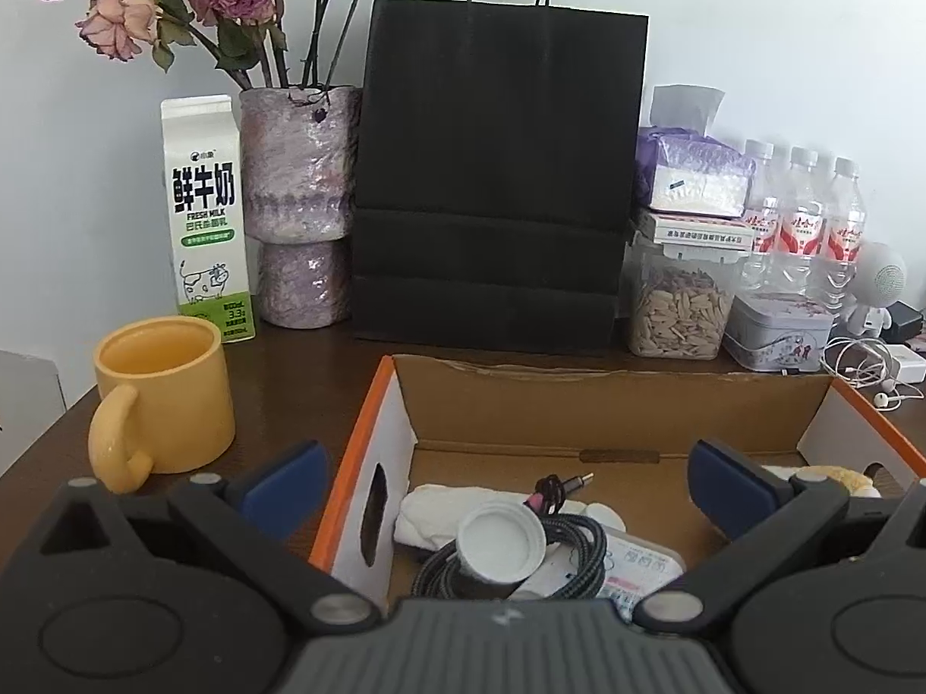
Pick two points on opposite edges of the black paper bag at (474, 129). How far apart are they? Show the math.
Physical size ≈ 24.8 cm
Edges: (361, 118), (635, 145)
Size in the image = sqrt((635 - 361)^2 + (145 - 118)^2) = 275 px
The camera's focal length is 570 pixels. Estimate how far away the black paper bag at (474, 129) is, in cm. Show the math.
Distance = focal length * physical size / size in the image = 570 * 24.8 / 275 = 51.4 cm
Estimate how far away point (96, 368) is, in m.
0.291
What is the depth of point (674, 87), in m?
0.532
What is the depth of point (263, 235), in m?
0.501
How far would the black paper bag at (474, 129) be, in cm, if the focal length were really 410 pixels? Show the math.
Distance = focal length * physical size / size in the image = 410 * 24.8 / 275 = 37.0 cm
